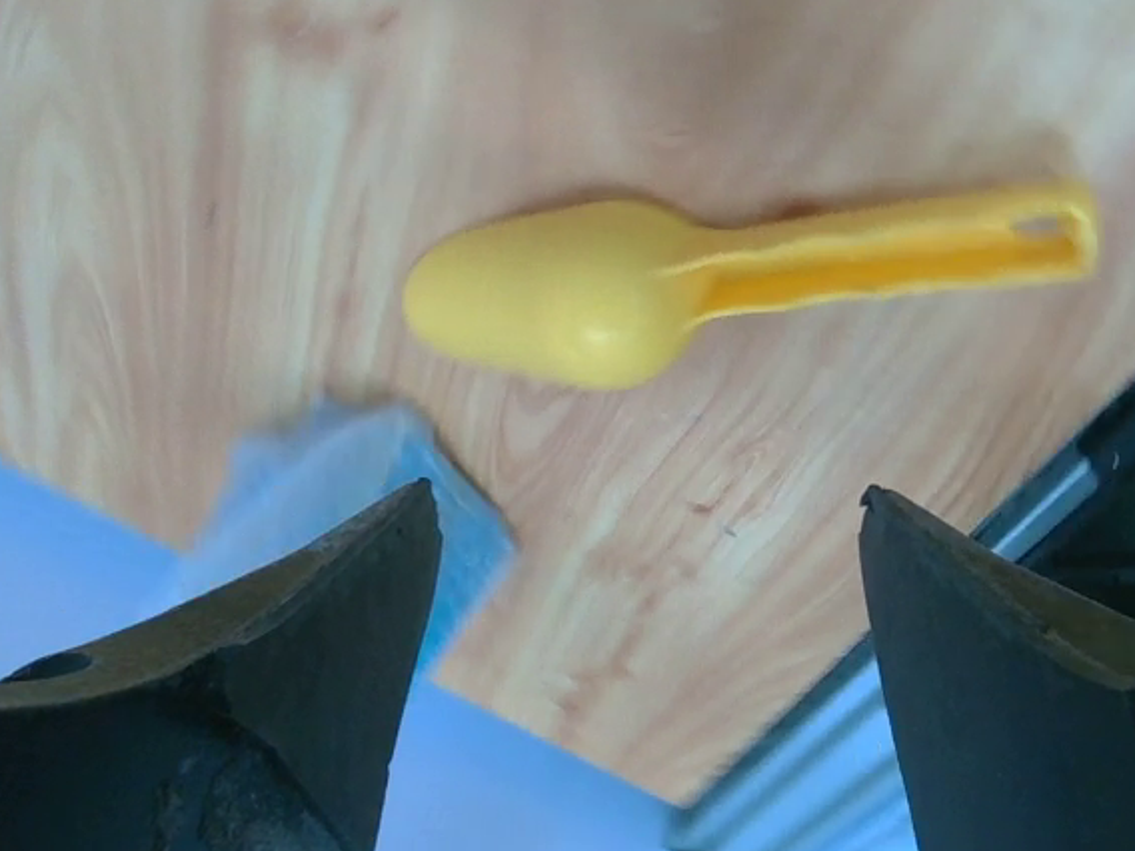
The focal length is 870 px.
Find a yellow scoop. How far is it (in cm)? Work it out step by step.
Position in the image: (568, 294)
Edges: (404, 309), (1094, 263)
Apparent size = sqrt((1094 - 404)^2 + (309 - 263)^2) = 692 px
Actual size ≈ 22.7 cm
Depth = focal length * actual size / apparent size = 870 * 22.7 / 692 = 28.5 cm
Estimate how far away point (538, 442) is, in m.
0.35
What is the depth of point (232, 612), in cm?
8.9
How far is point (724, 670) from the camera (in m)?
0.41
